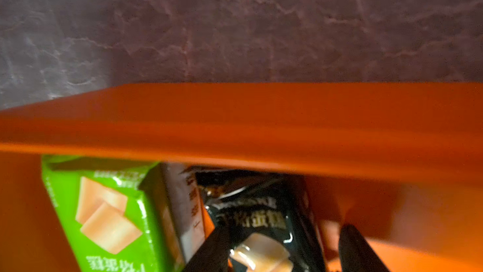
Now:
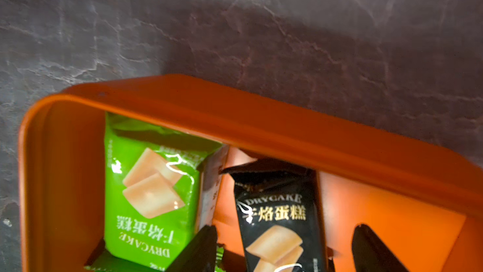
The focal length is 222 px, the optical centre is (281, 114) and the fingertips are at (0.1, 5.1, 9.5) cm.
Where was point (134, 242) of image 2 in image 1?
out of view
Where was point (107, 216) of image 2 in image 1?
[78, 259]
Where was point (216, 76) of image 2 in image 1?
[161, 75]
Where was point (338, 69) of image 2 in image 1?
[294, 18]
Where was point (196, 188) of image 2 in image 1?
[150, 210]
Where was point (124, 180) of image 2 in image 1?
[77, 216]
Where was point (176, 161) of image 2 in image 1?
[115, 184]
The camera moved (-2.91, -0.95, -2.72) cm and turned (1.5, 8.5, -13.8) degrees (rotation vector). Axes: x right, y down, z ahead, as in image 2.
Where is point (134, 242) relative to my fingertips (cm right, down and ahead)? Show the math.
Match in image 1: out of view, so can't triangulate
Depth by eye ≈ 11.0 cm
Right of the camera ≈ -7.3 cm
Down from the camera ≈ 5.9 cm
From the fingertips = (right, down, depth) − fingertips = (-7.3, 5.9, 11.0) − (0.1, 5.1, 9.5) = (-7.4, 0.8, 1.5) cm
Between the fingers? no
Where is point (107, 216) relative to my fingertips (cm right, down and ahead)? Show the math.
Match in image 1: (78, 259)
Lens distortion: small
Without the rotation = (78, 259) rotated by (-1.5, -8.5, 13.8) degrees = (-35, 227)
Shift in x = -35 − 107 = -142 px
Pixels from centre = -35 − 281 = -316 px
Depth = (focal length × move right − pixels from centre × move ahead) ÷ shift = (222 × (-2.91) − (-316) × (-2.72)) ÷ (-142) = (-646.02 − 859.52) ÷ (-142) = -1505.54 ÷ (-142) = 10.6 cm
Right of the camera ≈ -8.4 cm
Down from the camera ≈ 4.6 cm
From the fingertips = (right, down, depth) − fingertips = (-8.4, 4.6, 10.6) − (0.1, 5.1, 9.5) = (-8.5, -0.5, 1.1) cm
Between the fingers? no
